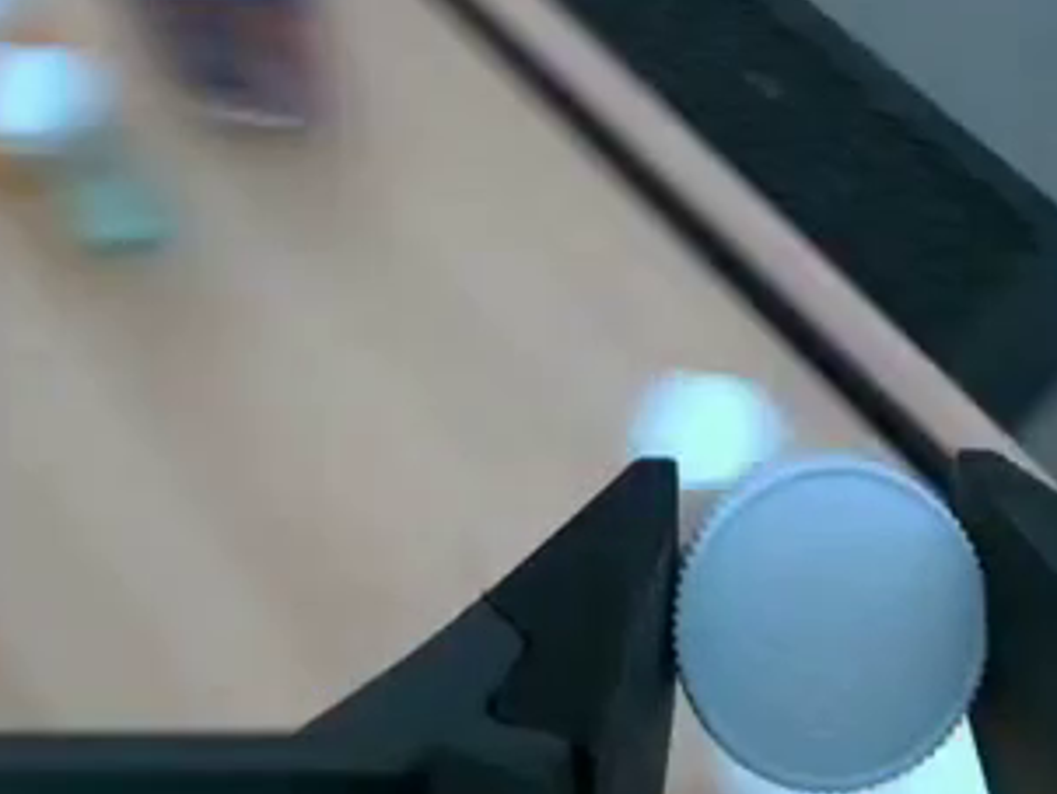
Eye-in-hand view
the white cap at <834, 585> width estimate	2.4 cm
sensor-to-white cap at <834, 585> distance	9.0 cm
